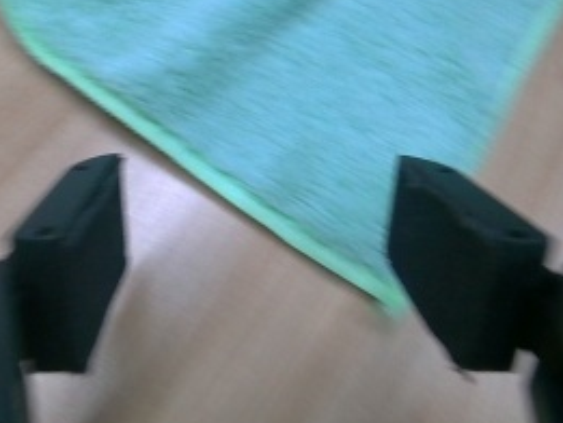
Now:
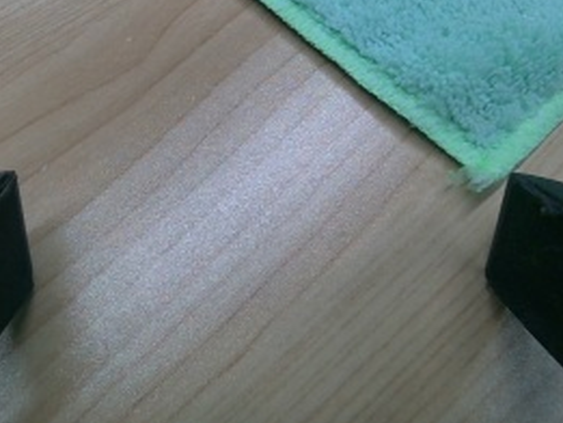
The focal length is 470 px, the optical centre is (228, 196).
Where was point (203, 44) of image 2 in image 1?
hidden
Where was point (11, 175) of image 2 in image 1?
on the gripper
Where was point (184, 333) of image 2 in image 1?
out of view
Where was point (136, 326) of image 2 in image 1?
out of view
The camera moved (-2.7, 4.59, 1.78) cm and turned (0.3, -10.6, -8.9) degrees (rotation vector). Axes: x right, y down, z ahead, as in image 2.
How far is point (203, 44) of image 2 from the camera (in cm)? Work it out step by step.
Match in image 1: hidden, so can't triangulate
Depth by eye ≈ 12.0 cm
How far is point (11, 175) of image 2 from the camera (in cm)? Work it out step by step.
Match in image 1: it moves with the camera, so can't triangulate
Depth by eye ≈ 8.0 cm
